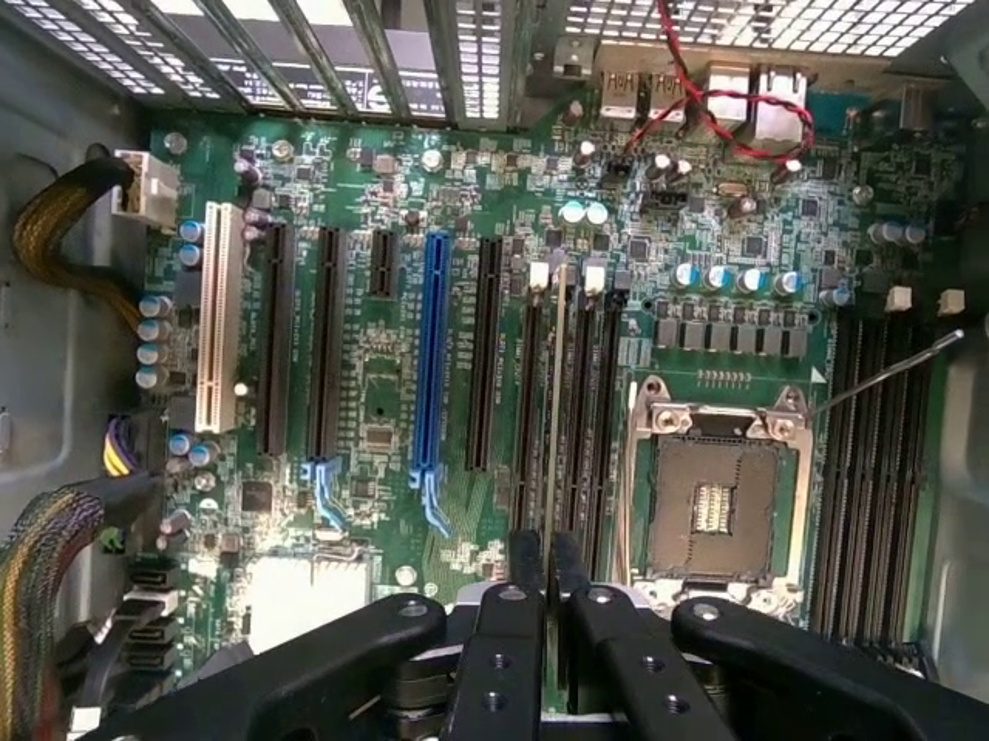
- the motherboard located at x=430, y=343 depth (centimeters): 22.9
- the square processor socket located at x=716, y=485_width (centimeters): 4.9
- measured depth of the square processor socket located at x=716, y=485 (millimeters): 242
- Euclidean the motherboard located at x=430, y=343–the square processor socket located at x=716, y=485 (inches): 5.0
